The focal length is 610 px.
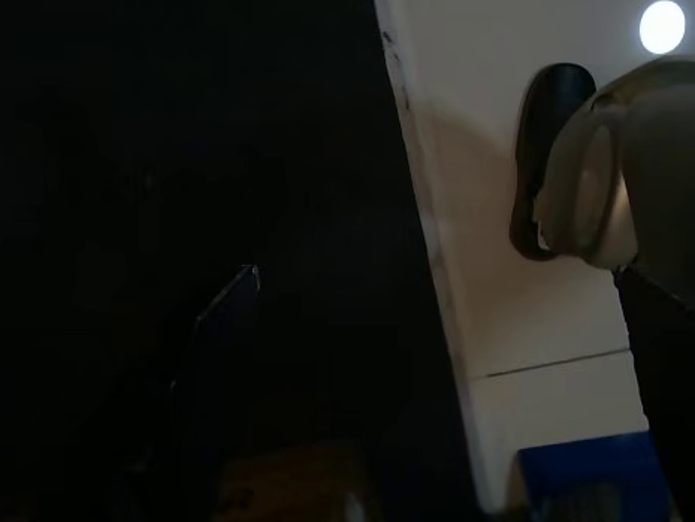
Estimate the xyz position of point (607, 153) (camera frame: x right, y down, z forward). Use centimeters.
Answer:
(10.5, -4.3, 23.5)

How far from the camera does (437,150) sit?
57.3 centimetres

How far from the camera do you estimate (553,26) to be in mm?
527

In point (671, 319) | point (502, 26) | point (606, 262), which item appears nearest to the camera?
point (671, 319)

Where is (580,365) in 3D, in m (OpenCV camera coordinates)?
(0.244, 0.110, 0.625)

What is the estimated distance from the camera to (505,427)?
653mm

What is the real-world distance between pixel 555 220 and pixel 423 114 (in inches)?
10.92

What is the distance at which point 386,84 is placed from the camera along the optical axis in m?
0.56

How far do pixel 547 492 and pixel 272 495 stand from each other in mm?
292

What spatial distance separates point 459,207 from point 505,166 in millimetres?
59

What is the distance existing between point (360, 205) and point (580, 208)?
0.34 meters

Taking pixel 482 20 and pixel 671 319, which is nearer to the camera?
pixel 671 319

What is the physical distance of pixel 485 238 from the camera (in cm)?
59.5

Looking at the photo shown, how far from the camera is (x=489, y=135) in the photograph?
0.56m

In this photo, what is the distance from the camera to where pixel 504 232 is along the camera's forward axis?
0.59m

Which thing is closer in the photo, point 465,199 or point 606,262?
point 606,262

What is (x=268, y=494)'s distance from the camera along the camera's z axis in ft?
1.98

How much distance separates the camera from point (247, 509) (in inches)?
23.18

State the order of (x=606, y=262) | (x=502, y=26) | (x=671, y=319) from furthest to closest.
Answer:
(x=502, y=26) → (x=606, y=262) → (x=671, y=319)

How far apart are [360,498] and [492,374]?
0.597 ft

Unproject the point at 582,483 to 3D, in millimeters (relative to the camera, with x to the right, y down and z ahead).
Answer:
(251, 238, 643)

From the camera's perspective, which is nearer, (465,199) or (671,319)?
(671,319)

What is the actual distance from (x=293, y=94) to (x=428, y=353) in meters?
0.29
